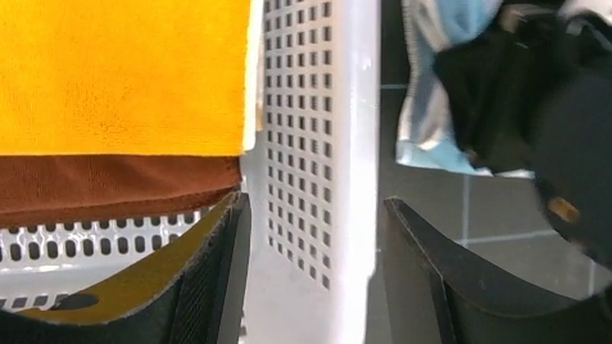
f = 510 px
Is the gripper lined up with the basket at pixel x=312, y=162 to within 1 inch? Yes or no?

No.

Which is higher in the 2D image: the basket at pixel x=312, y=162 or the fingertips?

The basket at pixel x=312, y=162.

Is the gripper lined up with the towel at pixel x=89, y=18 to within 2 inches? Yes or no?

No.

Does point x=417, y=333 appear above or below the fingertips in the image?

Below.

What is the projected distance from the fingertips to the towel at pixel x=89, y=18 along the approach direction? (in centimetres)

About 11.6 centimetres.

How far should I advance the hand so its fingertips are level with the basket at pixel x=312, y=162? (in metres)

About 0.065 metres.

